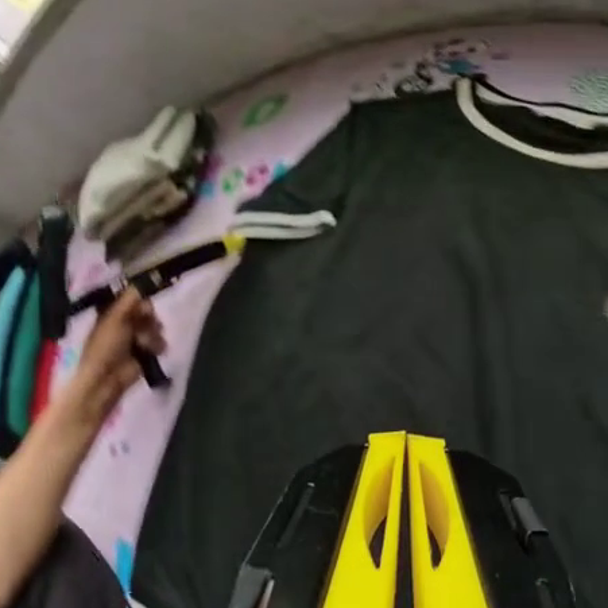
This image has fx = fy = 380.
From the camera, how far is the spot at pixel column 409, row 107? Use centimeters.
approximately 51.3 cm
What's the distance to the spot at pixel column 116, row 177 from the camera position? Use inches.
approximately 25.2 in
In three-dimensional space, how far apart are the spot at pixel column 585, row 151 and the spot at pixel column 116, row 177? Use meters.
approximately 0.684 m
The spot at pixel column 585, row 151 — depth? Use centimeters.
approximately 34.3 cm
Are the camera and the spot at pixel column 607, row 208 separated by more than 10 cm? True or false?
true
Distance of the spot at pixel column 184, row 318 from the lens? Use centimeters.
approximately 55.4 cm
